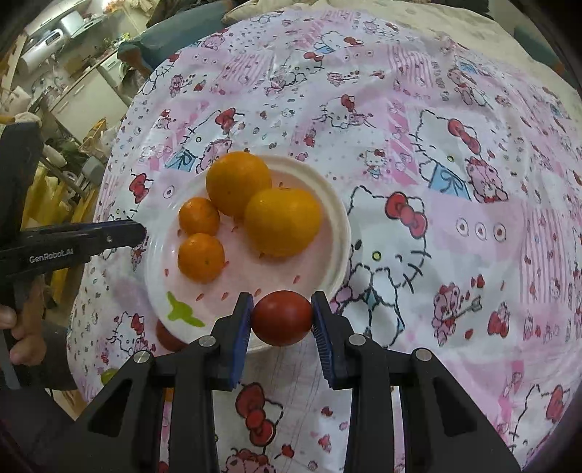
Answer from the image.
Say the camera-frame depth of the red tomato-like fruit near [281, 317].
That's 10.5 cm.
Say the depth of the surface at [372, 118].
That's 23.1 cm.
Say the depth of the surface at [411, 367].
That's 6.3 cm.
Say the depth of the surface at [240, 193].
That's 19.1 cm.
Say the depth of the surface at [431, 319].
That's 14.3 cm.
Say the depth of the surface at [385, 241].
That's 16.5 cm.
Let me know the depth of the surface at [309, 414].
12.8 cm.
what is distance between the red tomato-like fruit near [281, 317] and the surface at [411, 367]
About 6.4 cm apart.
